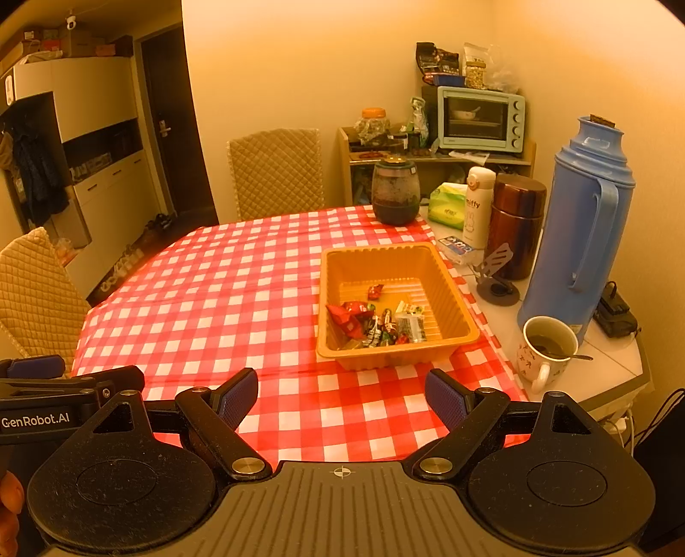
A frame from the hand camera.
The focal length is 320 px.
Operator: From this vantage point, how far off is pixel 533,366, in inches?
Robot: 14.4in
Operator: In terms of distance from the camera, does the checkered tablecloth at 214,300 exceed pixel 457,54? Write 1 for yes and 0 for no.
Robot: 0
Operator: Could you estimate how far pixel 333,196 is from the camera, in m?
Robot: 1.671m
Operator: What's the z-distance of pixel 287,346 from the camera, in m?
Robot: 0.498m
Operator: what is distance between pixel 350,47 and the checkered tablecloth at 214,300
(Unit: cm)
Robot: 142.0cm
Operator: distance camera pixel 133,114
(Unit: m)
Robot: 2.338m
